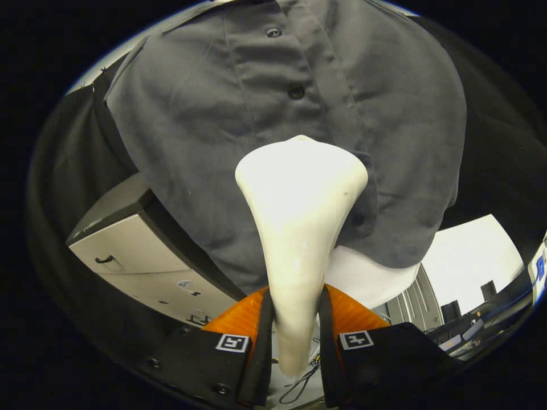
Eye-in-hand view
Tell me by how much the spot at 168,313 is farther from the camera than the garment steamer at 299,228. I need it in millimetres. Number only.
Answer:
447
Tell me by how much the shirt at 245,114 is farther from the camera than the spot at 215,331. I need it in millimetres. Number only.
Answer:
91
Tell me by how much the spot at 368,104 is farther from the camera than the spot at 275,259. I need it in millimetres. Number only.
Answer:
22
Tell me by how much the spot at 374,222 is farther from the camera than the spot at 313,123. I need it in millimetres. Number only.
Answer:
48
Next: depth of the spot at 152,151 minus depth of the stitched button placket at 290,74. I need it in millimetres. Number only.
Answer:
36
